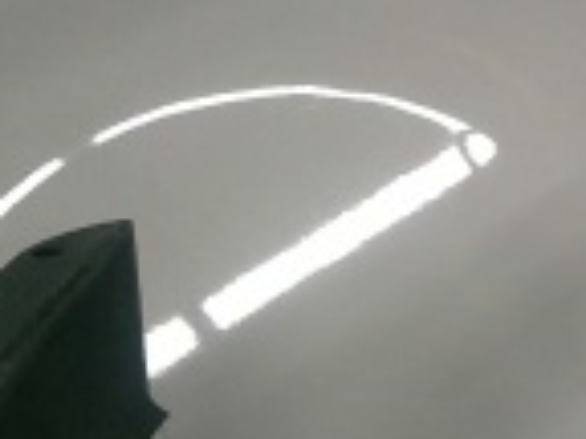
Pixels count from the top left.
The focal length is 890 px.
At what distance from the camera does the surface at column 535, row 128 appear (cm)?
About 15.3 centimetres.
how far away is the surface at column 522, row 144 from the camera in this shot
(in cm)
About 15.3 centimetres.
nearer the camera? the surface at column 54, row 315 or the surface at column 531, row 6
The surface at column 54, row 315.
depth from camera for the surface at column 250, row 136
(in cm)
About 15.2 centimetres.
